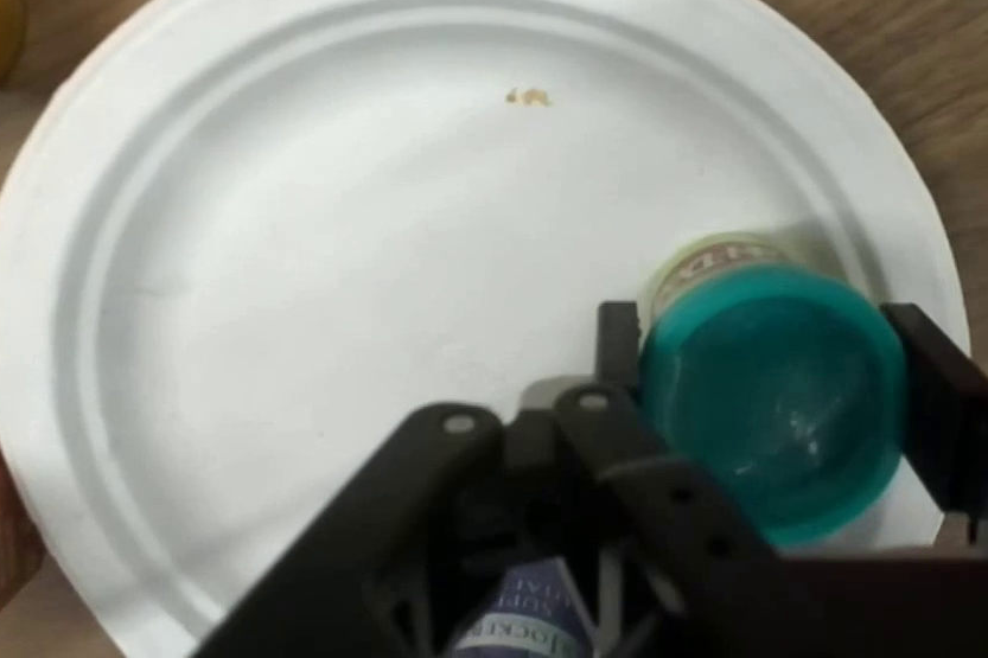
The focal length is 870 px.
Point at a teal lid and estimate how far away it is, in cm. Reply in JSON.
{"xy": [770, 353], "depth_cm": 14.8}
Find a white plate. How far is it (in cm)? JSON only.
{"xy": [317, 241], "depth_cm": 20.2}
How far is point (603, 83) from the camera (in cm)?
18.6
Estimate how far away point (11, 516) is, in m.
0.205
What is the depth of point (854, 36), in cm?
18.6
